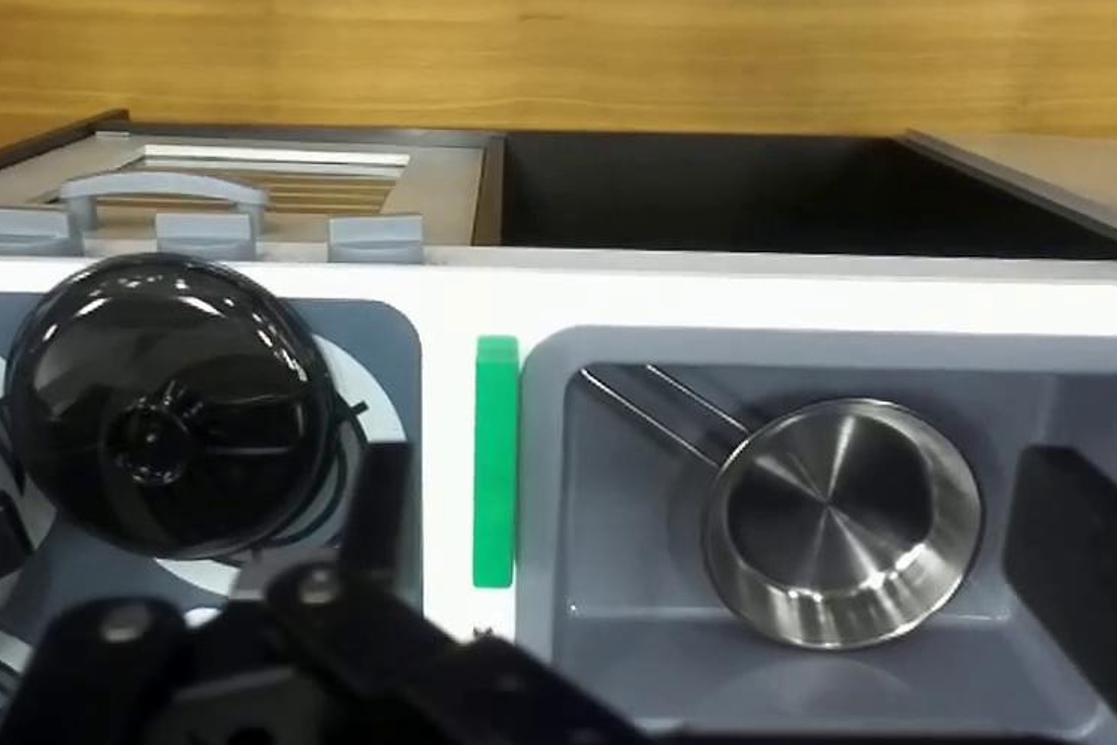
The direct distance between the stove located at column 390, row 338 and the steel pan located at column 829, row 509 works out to 22.4 cm.
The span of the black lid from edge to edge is 12.1 cm.
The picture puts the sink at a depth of 39.9 cm.
